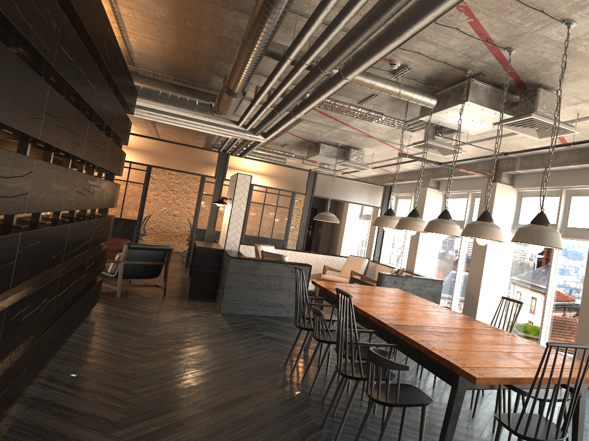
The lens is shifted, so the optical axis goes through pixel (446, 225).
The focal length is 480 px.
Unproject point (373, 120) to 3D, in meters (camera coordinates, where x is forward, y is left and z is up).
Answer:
(6.07, 0.93, 1.33)

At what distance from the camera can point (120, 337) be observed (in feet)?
16.3

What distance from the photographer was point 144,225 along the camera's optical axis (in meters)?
13.1

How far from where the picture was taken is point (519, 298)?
8145 mm

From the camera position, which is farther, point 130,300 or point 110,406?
point 130,300

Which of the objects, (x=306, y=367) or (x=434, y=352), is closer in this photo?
(x=434, y=352)

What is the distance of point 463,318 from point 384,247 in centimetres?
892

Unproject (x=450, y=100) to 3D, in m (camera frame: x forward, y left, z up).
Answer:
(4.92, -0.04, 1.29)

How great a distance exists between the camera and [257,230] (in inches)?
471

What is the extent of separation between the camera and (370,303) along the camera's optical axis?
15.3 ft

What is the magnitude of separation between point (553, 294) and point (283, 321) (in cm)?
408

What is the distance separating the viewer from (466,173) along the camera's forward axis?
948cm

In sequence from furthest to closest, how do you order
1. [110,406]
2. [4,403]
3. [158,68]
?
[158,68]
[110,406]
[4,403]

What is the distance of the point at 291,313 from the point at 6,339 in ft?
16.0

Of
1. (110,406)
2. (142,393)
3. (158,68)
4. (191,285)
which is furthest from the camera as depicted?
(191,285)

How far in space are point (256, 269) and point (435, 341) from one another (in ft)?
15.1

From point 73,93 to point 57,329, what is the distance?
188cm

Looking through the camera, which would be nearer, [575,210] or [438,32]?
[438,32]

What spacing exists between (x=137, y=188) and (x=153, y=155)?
1.30 m

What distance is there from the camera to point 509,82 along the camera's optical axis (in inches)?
181

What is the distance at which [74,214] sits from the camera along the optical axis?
14.0 ft

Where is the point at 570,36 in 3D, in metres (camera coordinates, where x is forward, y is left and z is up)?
(3.47, -0.90, 1.37)

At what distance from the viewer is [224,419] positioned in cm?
340
